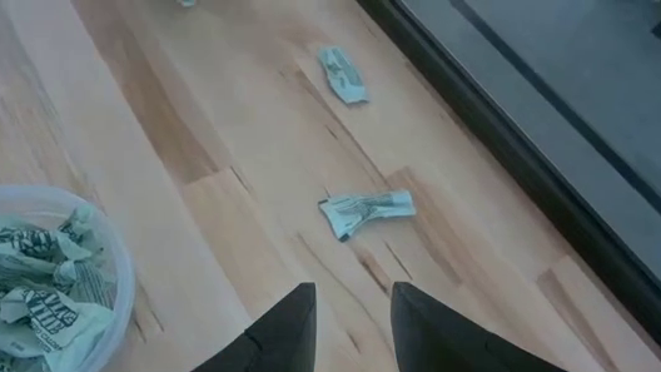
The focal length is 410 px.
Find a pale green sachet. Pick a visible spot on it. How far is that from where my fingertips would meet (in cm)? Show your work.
Where the fingertips would meet: pixel (355, 297), depth ~ 10.9 cm
Pale green sachet: pixel (348, 211), depth ~ 26.9 cm
Ahead = object depth - fingertip depth = 26.9 - 10.9 = 16.0 cm
Right of the fingertips ~ 1.1 cm
Down from the fingertips ~ -3.0 cm
Distance = sqrt(ahead**2 + right**2 + down**2) = sqrt(16.0**2 + 1.1**2 + (-3.0)**2) = 16.3 cm
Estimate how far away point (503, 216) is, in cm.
29.6
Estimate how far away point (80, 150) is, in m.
0.258
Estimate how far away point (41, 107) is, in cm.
26.6
